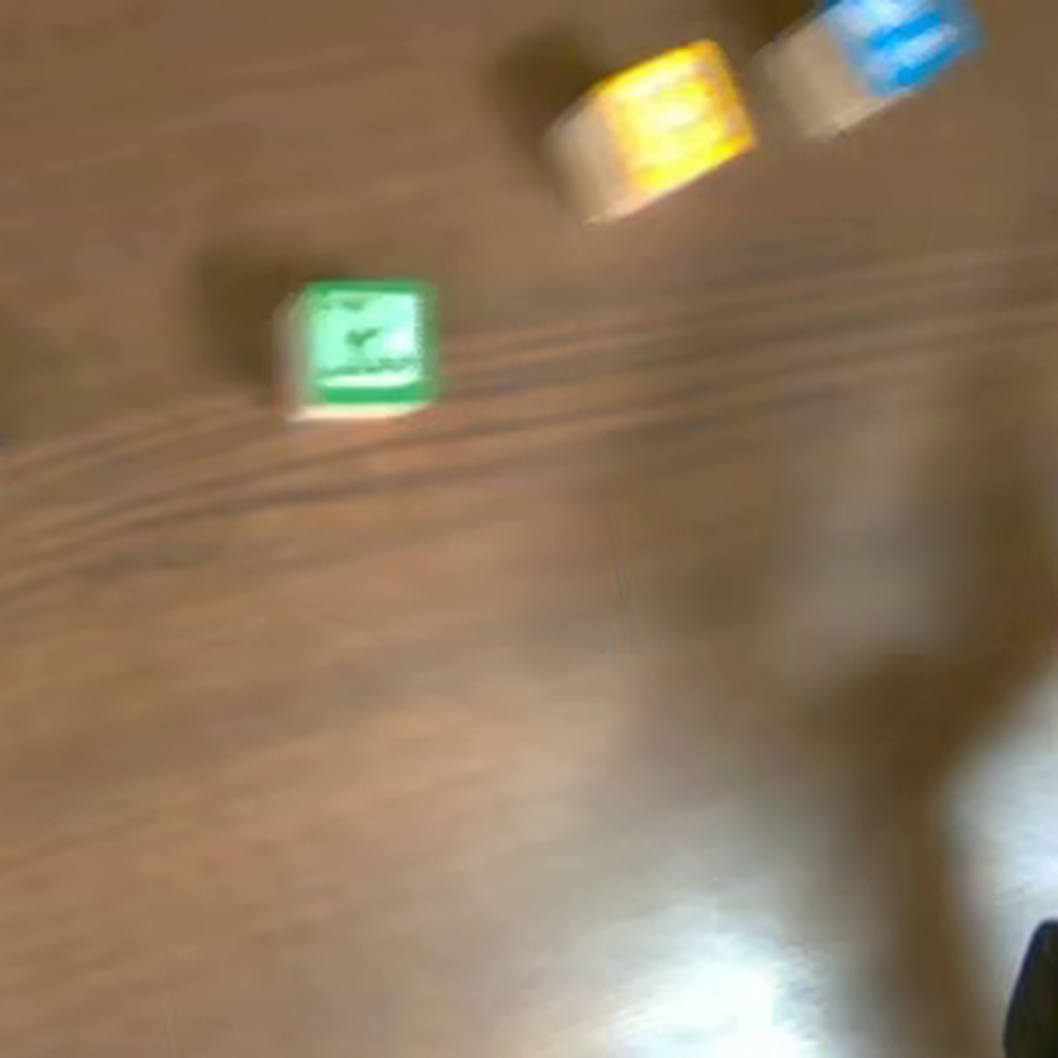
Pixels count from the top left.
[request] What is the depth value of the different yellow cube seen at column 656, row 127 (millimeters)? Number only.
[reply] 293
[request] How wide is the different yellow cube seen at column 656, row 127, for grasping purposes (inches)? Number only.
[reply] 1.3
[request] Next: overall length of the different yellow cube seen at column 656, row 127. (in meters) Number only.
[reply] 0.049
